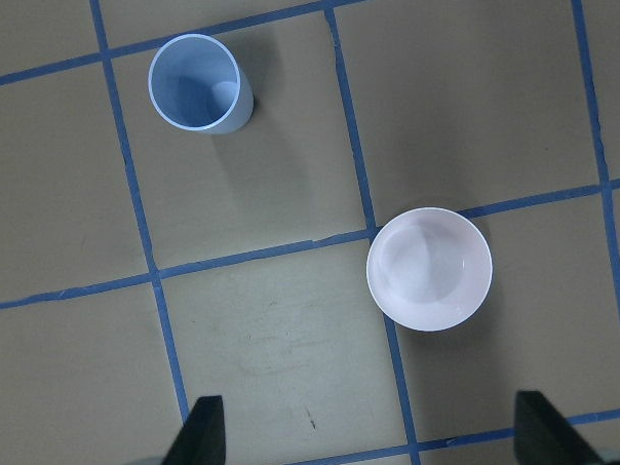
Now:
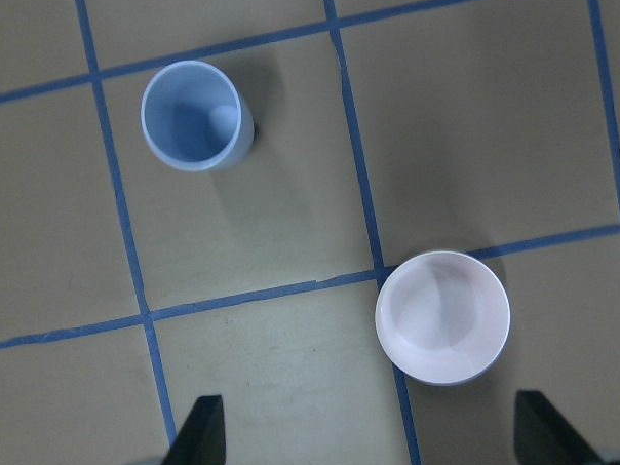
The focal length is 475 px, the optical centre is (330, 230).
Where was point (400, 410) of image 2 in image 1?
[392, 361]
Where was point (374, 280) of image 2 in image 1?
[366, 239]
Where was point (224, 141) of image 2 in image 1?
[224, 108]
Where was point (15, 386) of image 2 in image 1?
[34, 341]
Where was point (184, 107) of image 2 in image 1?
[188, 77]
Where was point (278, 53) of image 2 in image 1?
[276, 31]
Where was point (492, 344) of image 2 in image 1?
[475, 295]
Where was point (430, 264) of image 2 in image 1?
[419, 224]
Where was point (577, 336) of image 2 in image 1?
[557, 290]
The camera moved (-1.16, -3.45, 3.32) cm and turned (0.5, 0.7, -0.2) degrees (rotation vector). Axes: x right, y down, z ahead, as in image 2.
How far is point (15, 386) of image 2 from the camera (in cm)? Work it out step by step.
Same point in image 1: (34, 341)
Lens distortion: small
With the camera's turn undone = (34, 341) rotated by (-0.5, -0.7, 0.2) degrees = (25, 345)
Parallax in y = 345 − 386 = -41 px
Pixels from centre = 345 − 230 = 115 px
Depth = (focal length × move down − pixels from centre × move ahead) / parallax = (475 × (-3.45) − 115 × 3.32) / (-41) = (-1638.75 − 381.8) / (-41) = -2020.55 / (-41) = 49.3 cm
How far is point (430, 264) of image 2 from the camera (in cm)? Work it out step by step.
Same point in image 1: (419, 224)
Lens distortion: small
With the camera's turn undone = (419, 224) rotated by (-0.5, -0.7, 0.2) degrees = (413, 228)
Parallax in y = 228 − 264 = -36 px
Pixels from centre = 228 − 230 = -2 px
Depth = (focal length × move down − pixels from centre × move ahead) / parallax = (475 × (-3.45) − (-2) × 3.32) / (-36) = (-1638.75 − (-6.64)) / (-36) = -1632.11 / (-36) = 45.3 cm
